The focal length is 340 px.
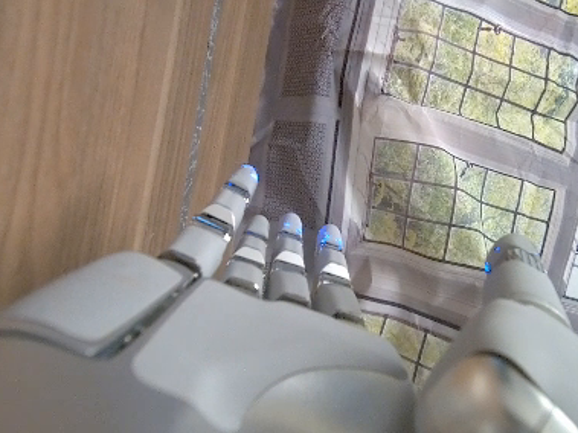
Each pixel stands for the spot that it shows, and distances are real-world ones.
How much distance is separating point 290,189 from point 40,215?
16.90 inches

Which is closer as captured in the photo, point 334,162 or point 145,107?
point 145,107

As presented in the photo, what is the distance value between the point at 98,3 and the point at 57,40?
3.6cm

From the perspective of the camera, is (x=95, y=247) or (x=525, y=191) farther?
(x=525, y=191)

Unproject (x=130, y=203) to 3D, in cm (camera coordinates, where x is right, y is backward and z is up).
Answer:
(-11.1, -25.7, 0.8)

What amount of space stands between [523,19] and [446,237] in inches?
14.79

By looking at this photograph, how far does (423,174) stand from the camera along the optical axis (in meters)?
0.516

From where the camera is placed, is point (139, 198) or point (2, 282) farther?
point (139, 198)

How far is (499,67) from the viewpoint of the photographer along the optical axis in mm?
538

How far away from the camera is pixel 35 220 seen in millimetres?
176

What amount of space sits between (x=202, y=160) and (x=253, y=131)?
251 millimetres

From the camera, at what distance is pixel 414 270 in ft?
1.789

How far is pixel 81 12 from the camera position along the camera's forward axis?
0.183 metres

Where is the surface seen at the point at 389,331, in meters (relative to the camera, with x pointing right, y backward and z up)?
(0.174, -0.560, -0.182)

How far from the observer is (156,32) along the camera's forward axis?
0.254 meters

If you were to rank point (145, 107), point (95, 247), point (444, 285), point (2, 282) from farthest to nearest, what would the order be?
point (444, 285)
point (145, 107)
point (95, 247)
point (2, 282)

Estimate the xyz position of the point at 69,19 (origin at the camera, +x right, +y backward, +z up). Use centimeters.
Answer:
(-10.3, -17.6, 8.7)

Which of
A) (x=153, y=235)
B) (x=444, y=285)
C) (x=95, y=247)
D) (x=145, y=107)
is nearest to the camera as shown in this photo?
(x=95, y=247)

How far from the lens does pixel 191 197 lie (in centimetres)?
37.2

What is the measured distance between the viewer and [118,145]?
0.757ft

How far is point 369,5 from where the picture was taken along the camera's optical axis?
547 mm

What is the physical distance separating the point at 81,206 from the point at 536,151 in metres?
0.648

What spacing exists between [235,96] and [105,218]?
287mm
